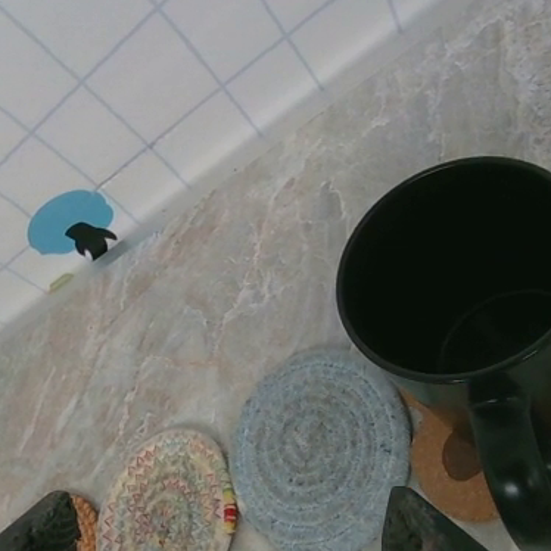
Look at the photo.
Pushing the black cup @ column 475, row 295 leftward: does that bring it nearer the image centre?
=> yes
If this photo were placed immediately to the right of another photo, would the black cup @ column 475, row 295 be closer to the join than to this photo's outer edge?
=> no
